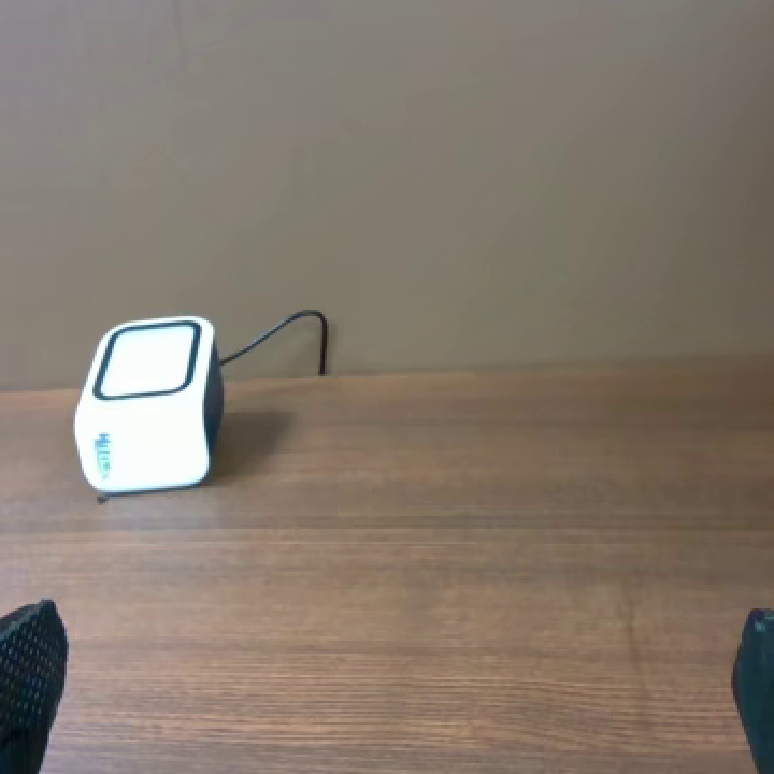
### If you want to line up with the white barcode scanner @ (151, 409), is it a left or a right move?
left

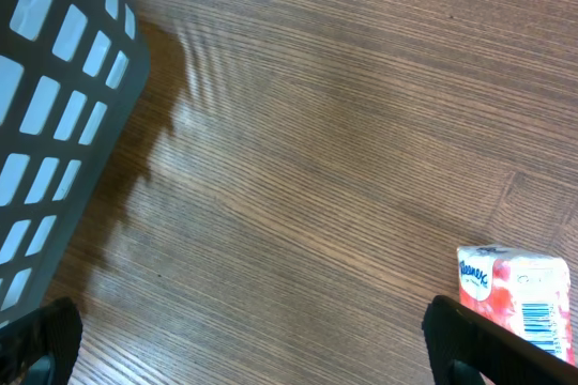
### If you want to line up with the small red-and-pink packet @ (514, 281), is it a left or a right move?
right

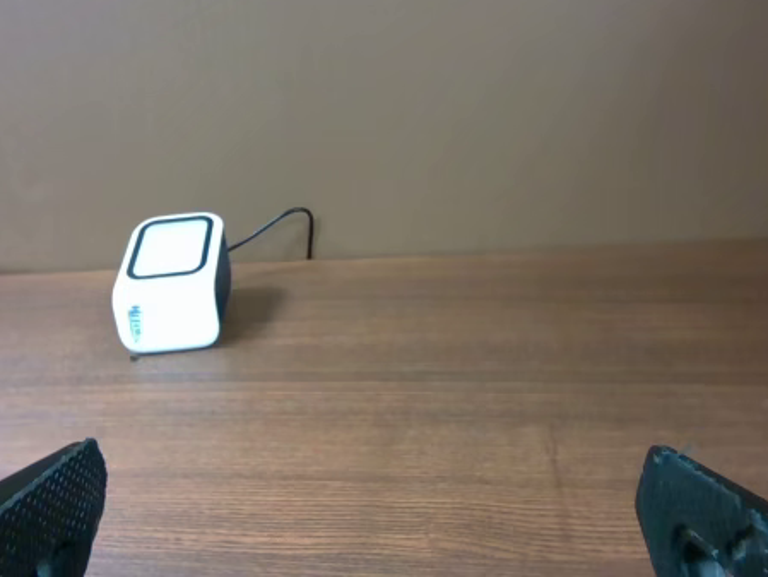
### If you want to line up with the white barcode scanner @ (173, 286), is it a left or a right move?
left

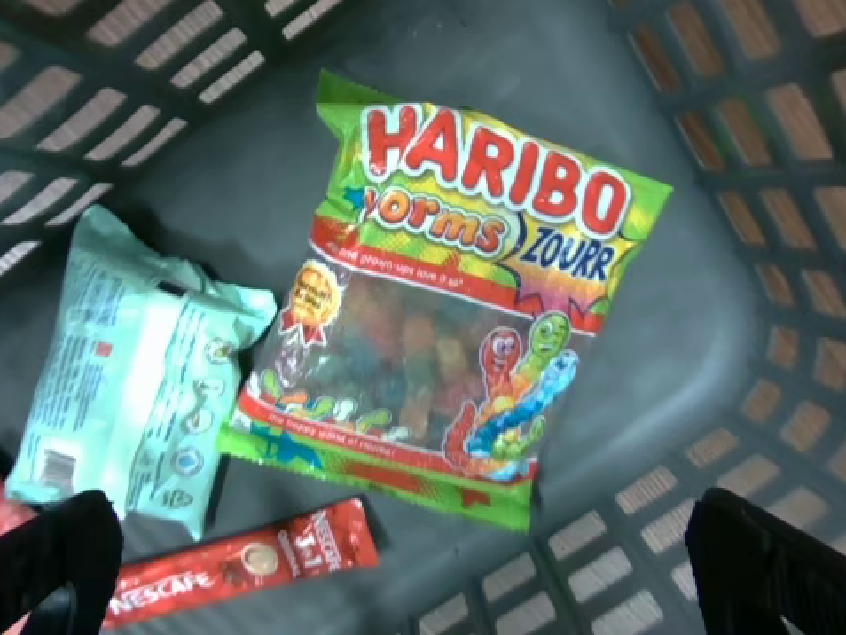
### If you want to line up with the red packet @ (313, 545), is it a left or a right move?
left

